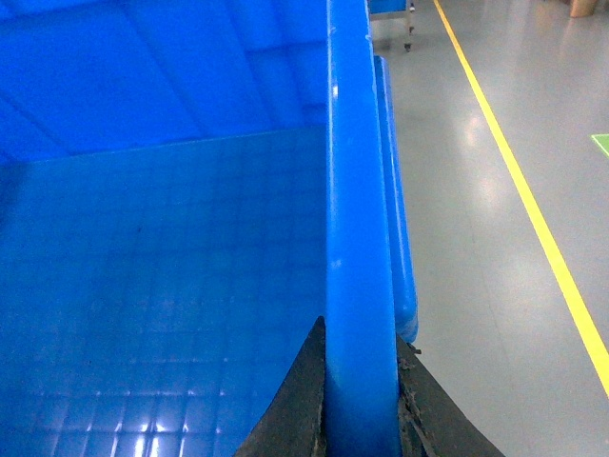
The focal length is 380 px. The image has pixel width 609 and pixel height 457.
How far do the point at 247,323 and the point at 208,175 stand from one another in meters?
0.132

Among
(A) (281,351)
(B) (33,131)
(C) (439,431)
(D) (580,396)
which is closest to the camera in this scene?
(C) (439,431)

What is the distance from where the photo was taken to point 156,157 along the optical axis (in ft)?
1.099

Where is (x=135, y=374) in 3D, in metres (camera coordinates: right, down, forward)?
(-0.119, 0.094, 0.256)

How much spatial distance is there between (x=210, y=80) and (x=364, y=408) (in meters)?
0.259

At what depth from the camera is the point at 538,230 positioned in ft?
5.184

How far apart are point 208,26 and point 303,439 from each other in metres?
0.241

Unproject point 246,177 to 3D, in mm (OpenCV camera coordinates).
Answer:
(-53, -48, 310)

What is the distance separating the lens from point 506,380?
114.7 centimetres

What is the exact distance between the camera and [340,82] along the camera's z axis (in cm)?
11.9

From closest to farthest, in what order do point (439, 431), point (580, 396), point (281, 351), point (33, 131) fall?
point (439, 431)
point (281, 351)
point (33, 131)
point (580, 396)

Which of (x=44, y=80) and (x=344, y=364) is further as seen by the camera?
(x=44, y=80)

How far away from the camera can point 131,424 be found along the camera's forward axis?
241mm

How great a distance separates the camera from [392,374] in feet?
0.248

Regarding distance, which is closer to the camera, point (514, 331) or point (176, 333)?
point (176, 333)

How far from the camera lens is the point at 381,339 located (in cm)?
7.9

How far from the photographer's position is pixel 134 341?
0.875 ft

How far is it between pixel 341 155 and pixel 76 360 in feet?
0.863

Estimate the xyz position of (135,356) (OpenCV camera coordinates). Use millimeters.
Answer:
(-122, 83, 261)

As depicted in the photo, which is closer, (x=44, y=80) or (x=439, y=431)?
(x=439, y=431)

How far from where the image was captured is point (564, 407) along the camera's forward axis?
107.0 cm

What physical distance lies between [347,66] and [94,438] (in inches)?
10.46

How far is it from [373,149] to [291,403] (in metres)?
0.069
